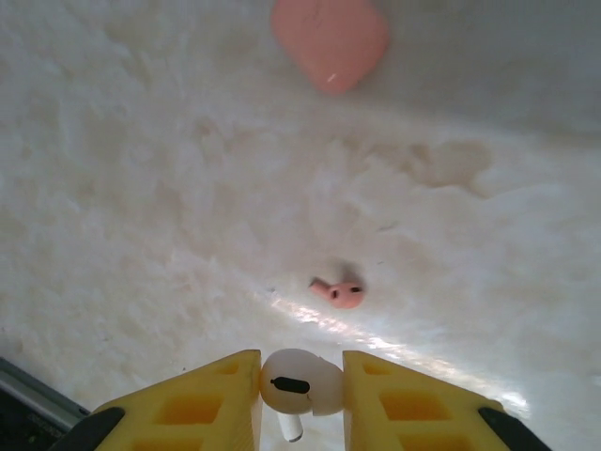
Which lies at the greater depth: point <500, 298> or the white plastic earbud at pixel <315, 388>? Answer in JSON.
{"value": "point <500, 298>"}

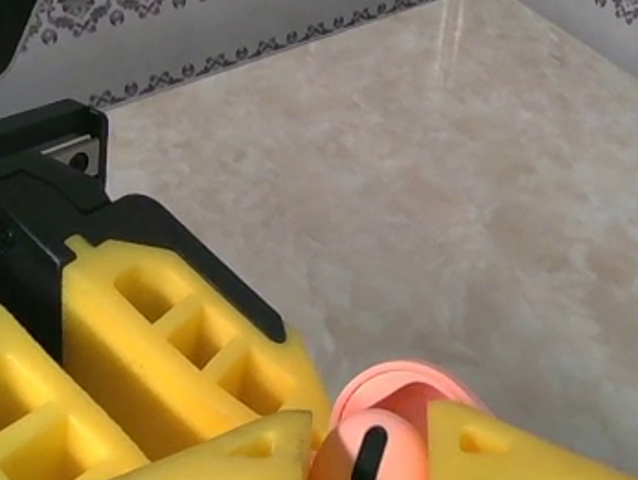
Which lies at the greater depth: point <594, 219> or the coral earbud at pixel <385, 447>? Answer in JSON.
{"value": "point <594, 219>"}

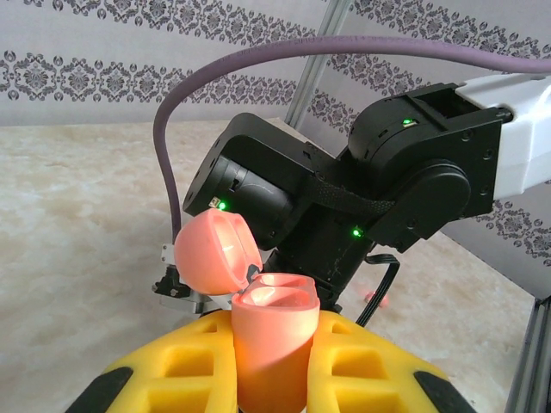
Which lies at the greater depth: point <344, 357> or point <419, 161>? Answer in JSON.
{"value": "point <419, 161>"}

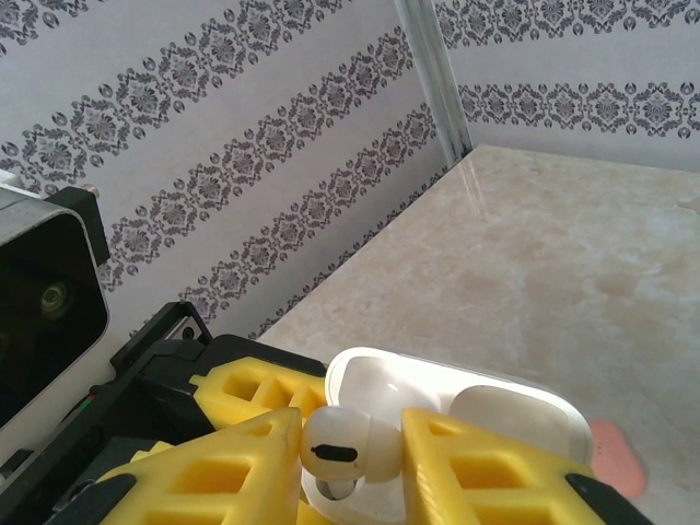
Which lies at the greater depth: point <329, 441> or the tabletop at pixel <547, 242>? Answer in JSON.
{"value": "tabletop at pixel <547, 242>"}

